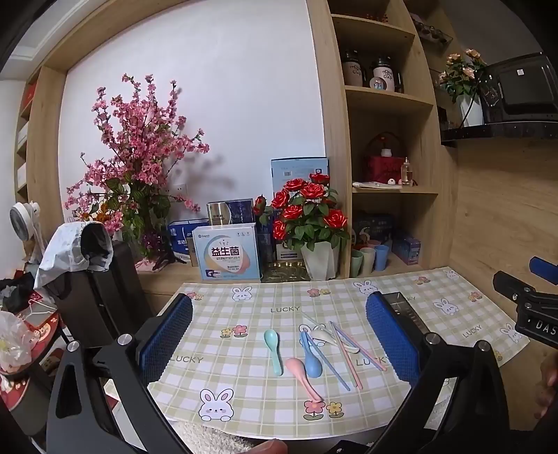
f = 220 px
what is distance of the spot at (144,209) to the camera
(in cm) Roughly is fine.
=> I'd estimate 99 cm.
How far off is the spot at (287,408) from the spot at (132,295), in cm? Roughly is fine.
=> Around 77 cm, point to point.
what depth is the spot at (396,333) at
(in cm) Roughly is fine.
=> Somewhere near 8 cm.
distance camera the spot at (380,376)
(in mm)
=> It's about 354 mm away.
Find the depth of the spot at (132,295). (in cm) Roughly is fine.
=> I'd say 74 cm.
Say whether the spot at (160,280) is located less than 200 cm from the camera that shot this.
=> Yes
